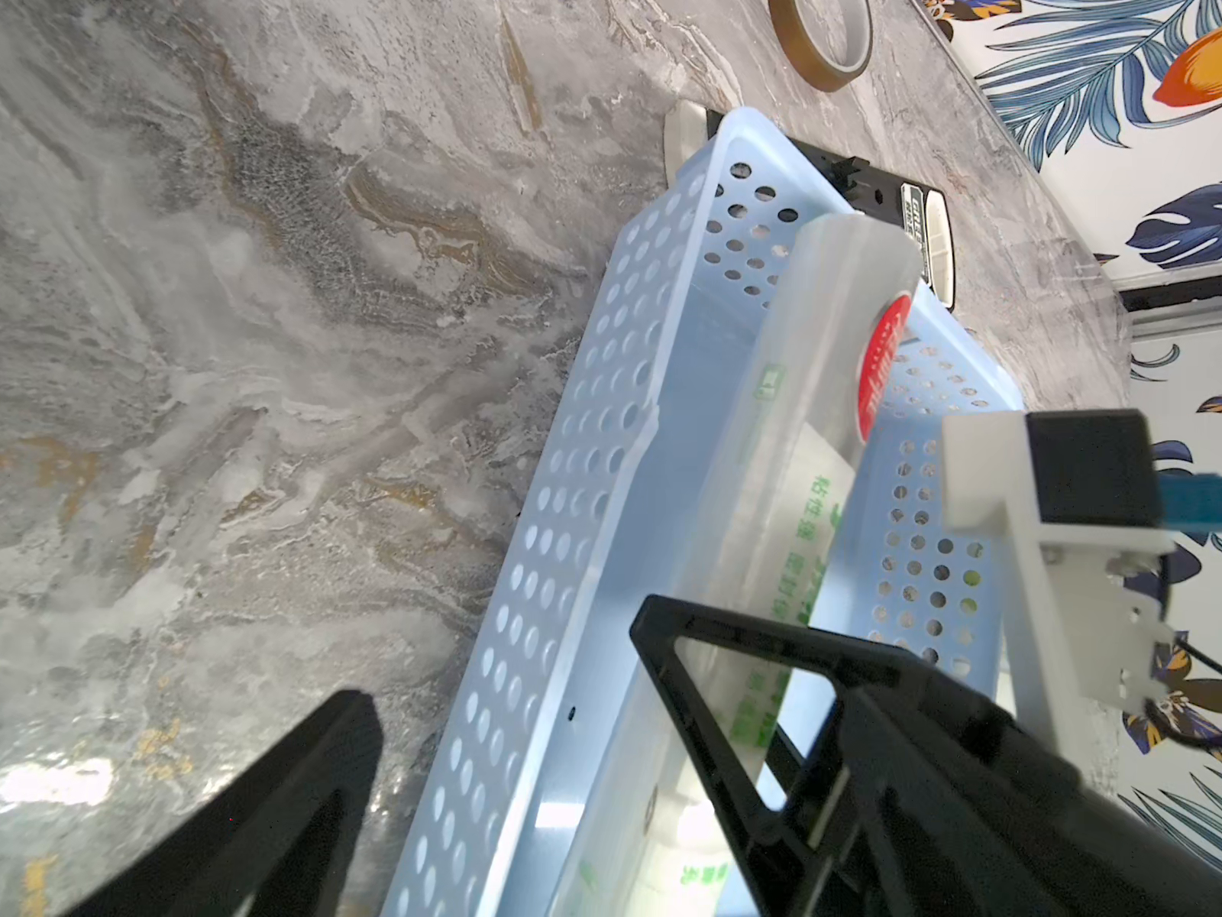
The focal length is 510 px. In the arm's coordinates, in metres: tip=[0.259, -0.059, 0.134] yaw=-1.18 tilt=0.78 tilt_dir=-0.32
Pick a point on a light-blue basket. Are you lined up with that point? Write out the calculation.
Light-blue basket: at (479, 838)
Where the gripper would land if lowered vertically: (442, 601)
Gap right in the picture ~ -0.005 m (as if seen from straight overhead; perspective puts the point's pixel right of the landing spot)
Gap up in the picture ~ -0.049 m
Picture right, in the arm's axes = (cos(yaw), sin(yaw)) = (cos(-1.18), sin(-1.18)) = (0.381, -0.925)
Picture up, in the arm's axes = (-sin(yaw), cos(yaw)) = (0.925, 0.381)
Move = gap right * picture right + gap up * picture up = -0.005 * (0.381, -0.925) + (-0.049) * (0.925, 0.381) = (-0.047, -0.014) m
Goal = tip + move = (0.259, -0.059) + (-0.047, -0.014) = (0.212, -0.073) m
Length of the move = sqrt((-0.047)**2 + (-0.014)**2) = 0.049 m
Lined up (within 0.02 m)? 0.049 >= 0.02, so no
